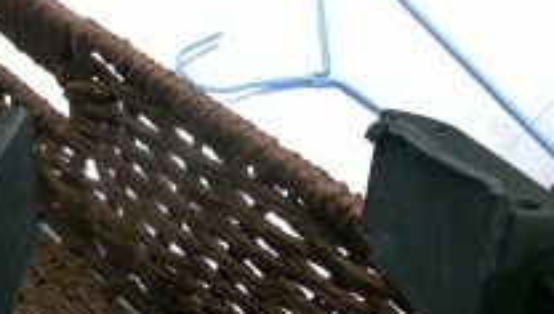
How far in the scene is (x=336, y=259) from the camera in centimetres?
15.3

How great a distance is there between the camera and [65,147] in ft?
0.715

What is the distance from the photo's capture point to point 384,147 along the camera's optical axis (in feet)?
0.363

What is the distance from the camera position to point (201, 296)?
0.645ft

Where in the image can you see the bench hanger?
(326, 70)

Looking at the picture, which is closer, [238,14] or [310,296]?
[310,296]

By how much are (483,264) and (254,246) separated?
0.304ft

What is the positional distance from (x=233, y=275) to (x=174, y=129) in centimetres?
4.9

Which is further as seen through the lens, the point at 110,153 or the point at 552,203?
the point at 110,153

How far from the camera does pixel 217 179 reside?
0.561ft

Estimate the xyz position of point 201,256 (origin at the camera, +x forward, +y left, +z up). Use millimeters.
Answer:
(188, 25, -33)

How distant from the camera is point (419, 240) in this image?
0.329 ft

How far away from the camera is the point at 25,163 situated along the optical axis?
0.327 feet

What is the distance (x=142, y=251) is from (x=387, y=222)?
121 millimetres

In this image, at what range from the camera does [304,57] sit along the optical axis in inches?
15.54

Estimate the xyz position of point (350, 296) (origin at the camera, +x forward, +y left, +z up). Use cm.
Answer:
(15.6, -1.9, -3.7)

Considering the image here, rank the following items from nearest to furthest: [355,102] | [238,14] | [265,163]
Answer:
1. [265,163]
2. [355,102]
3. [238,14]

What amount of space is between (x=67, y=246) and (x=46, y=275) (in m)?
0.016
